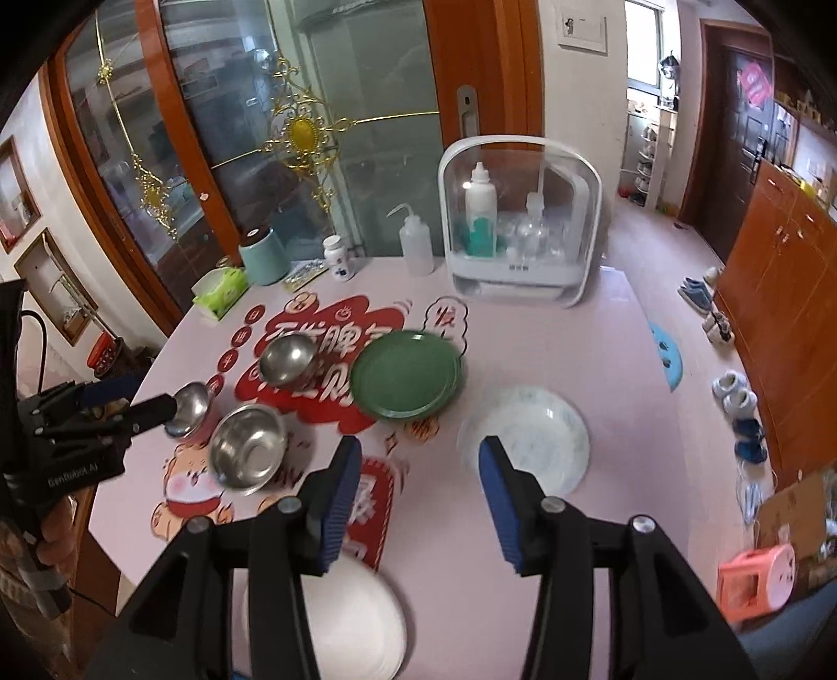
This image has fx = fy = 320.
<question>How wide is the green plate at (405, 374) from the gripper's point of view, in cm? A rough figure will do.</question>
<answer>18 cm</answer>
<question>How far is the smaller steel bowl at (248, 444) from me, looking through this camera, in cm? A rough figure will do.</question>
<answer>46 cm</answer>
<question>Which one is closer up, the white plate at (544, 438) or the green plate at (405, 374)?</question>
<answer>the white plate</answer>
